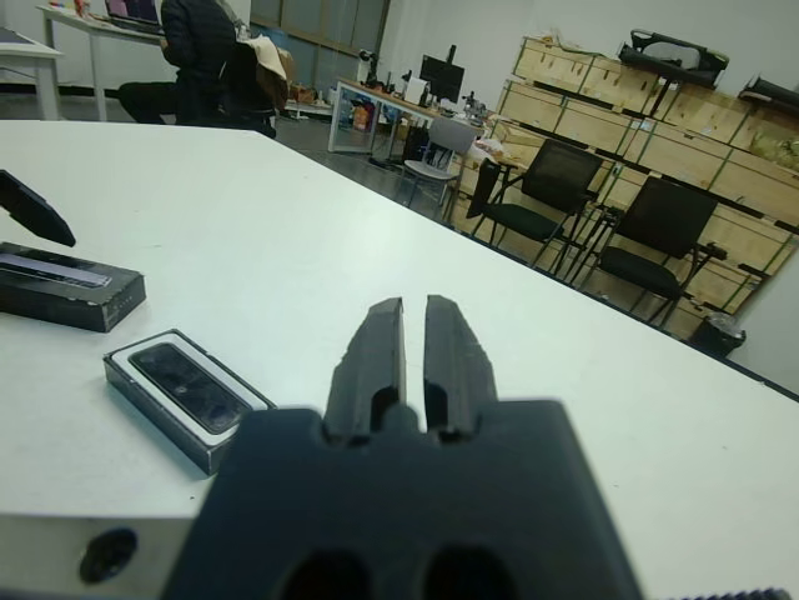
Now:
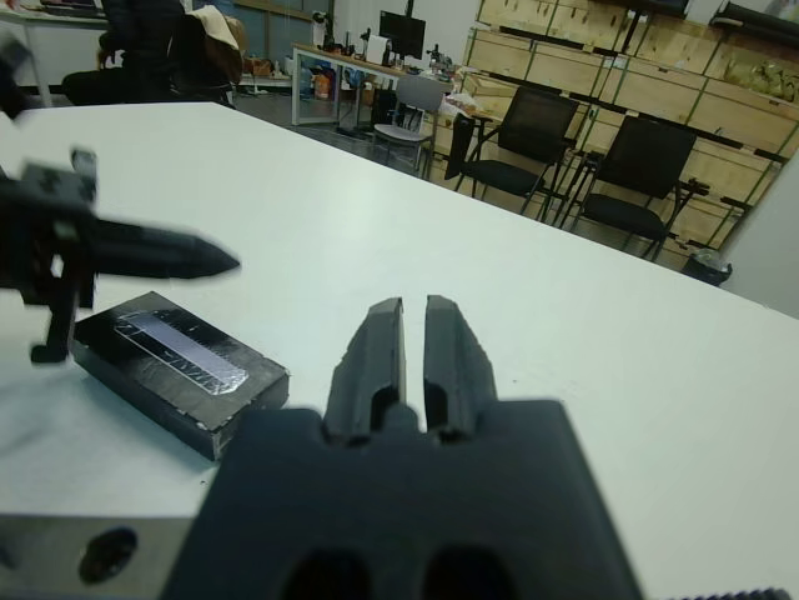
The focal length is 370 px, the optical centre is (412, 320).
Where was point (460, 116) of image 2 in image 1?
[487, 161]
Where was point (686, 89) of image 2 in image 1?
[710, 156]
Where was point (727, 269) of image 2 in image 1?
[740, 335]
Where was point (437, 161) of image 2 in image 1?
[461, 200]
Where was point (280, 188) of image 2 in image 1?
[305, 220]
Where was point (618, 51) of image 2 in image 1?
[646, 115]
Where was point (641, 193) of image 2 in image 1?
[658, 251]
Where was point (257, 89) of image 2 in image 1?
[300, 114]
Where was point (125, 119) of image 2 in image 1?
[173, 140]
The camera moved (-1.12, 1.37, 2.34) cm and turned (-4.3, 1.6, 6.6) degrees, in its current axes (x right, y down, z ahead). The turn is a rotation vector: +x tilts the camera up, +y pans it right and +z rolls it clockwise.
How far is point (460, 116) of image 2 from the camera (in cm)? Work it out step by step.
Same point in image 1: (487, 161)
Lens distortion: small
With the camera's turn undone = (487, 161) rotated by (4.3, -1.6, -6.6) degrees = (458, 120)
Disparity in y = 120 − 116 = 4 px, too small to triangulate
Depth ≈ 222.4 cm
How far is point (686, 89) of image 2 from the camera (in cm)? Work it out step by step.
Same point in image 1: (710, 156)
Lens distortion: small
With the camera's turn undone = (710, 156) rotated by (4.3, -1.6, -6.6) degrees = (682, 92)
Disparity in x = 682 − 686 = -4 px, too small to triangulate
Depth ≈ 209.8 cm
